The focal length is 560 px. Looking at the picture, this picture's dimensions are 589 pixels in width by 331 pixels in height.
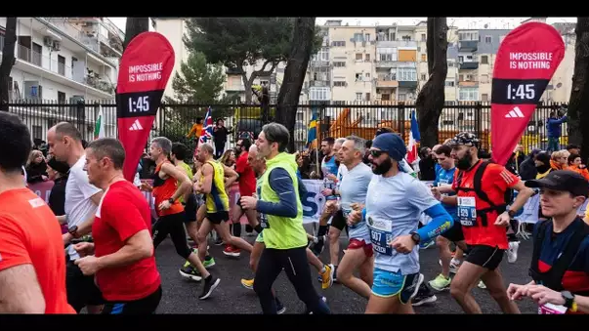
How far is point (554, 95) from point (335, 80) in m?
26.7

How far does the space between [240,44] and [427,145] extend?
72.2 feet

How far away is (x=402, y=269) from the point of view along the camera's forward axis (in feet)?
13.6

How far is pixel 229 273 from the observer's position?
811 centimetres

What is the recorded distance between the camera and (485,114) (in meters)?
18.7

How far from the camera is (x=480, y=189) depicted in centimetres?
535

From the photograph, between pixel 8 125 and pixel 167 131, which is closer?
pixel 8 125

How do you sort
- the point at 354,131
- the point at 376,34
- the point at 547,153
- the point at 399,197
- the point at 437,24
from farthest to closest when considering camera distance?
1. the point at 376,34
2. the point at 354,131
3. the point at 437,24
4. the point at 547,153
5. the point at 399,197

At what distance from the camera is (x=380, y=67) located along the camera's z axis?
7725 cm

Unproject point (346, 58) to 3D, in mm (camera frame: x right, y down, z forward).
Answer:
(7106, -14744, 76694)

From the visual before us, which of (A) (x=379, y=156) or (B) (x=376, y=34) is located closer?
(A) (x=379, y=156)

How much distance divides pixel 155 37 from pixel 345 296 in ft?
12.4

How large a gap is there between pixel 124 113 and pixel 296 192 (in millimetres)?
1719

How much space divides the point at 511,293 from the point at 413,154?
804cm

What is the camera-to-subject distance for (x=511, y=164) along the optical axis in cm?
1370

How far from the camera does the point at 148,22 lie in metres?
13.8

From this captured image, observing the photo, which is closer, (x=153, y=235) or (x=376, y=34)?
(x=153, y=235)

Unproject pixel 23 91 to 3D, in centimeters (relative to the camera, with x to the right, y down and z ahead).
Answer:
(-1822, -500, 3765)

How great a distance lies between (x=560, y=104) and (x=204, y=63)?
29915mm

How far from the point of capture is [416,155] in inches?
438

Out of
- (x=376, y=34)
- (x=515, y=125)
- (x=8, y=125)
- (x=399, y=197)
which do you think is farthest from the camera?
(x=376, y=34)

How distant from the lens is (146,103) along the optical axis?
5017 millimetres

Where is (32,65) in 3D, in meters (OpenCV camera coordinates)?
(-17.48, -6.65, 37.33)
